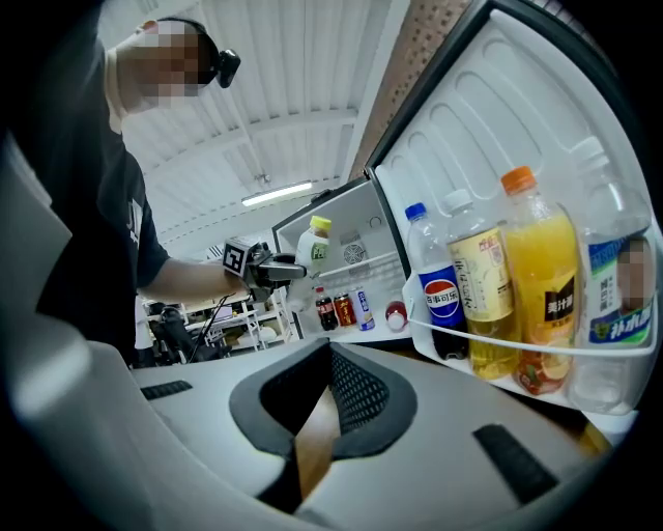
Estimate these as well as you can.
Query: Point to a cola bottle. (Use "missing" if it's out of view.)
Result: column 440, row 297
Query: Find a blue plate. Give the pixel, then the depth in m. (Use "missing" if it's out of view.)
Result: missing
